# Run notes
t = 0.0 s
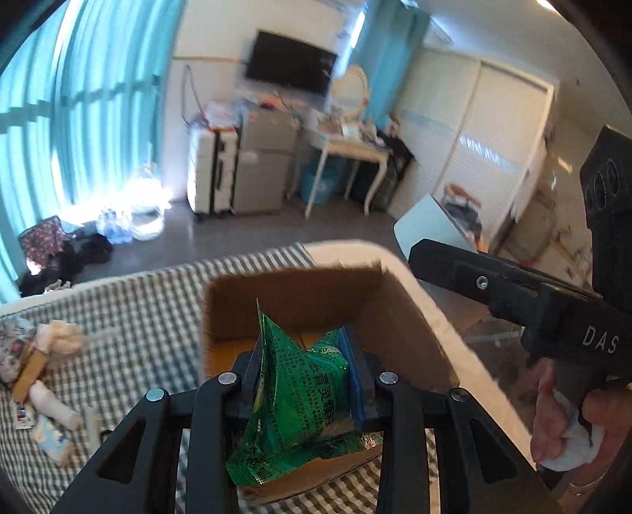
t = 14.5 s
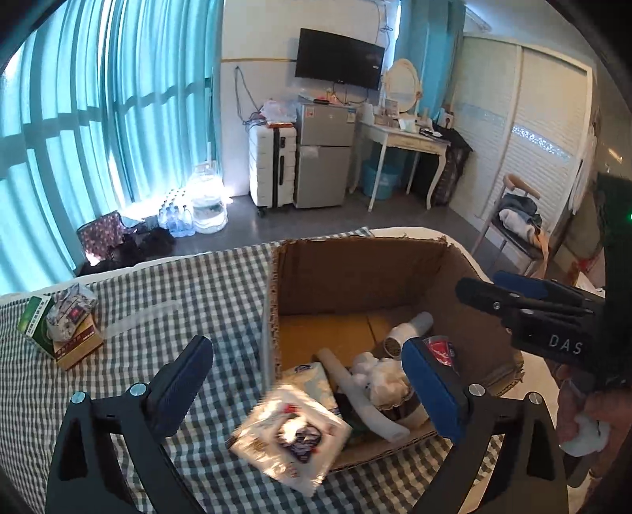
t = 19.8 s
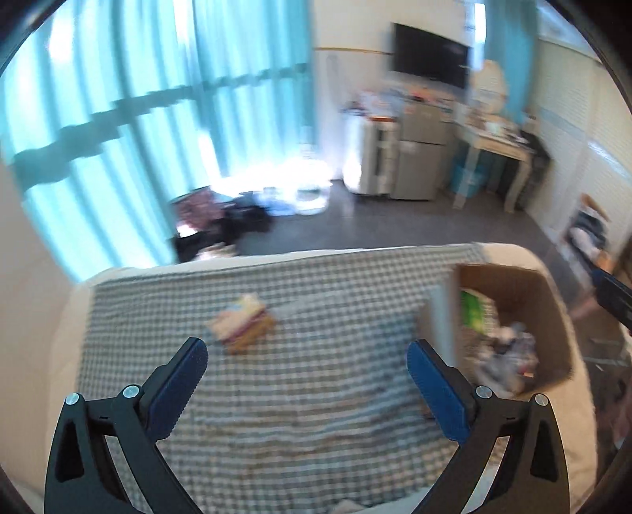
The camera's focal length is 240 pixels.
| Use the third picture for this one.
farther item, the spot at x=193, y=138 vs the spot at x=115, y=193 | the spot at x=193, y=138 |
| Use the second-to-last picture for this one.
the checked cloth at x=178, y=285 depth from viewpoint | 0.383 m |
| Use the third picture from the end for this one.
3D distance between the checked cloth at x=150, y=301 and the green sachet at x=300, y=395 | 0.390 m |
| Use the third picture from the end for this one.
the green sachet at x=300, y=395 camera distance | 0.078 m |
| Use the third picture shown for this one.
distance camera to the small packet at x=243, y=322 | 0.421 m |
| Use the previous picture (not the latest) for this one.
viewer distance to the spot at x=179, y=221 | 1.385 m |
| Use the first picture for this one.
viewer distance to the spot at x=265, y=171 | 1.570 m |
